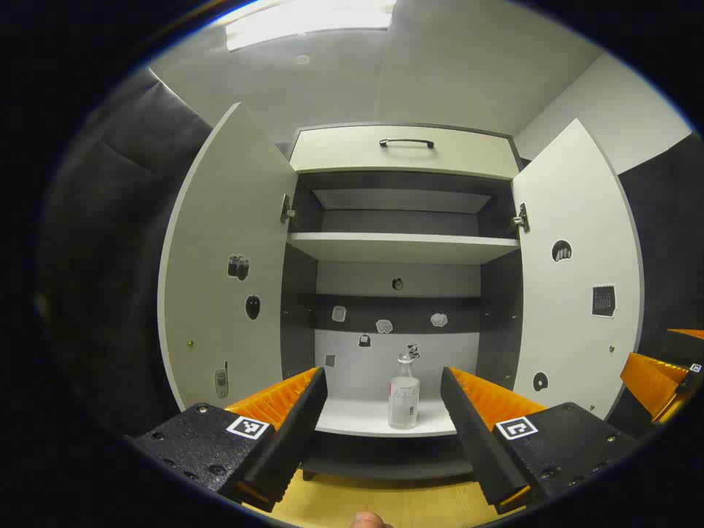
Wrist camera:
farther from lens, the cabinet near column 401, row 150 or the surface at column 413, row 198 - The surface at column 413, row 198.
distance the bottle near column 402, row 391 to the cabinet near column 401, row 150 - 562 millimetres.
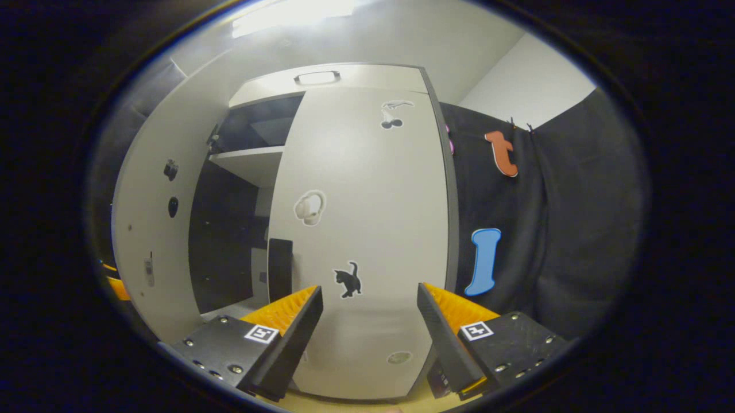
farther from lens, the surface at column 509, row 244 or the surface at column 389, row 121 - The surface at column 509, row 244.
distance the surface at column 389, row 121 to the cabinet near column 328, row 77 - 234 millimetres.
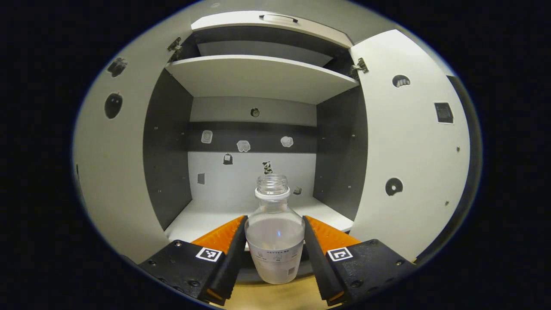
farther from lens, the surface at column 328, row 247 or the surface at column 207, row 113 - The surface at column 207, row 113.
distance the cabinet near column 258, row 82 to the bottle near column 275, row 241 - 403 millimetres.
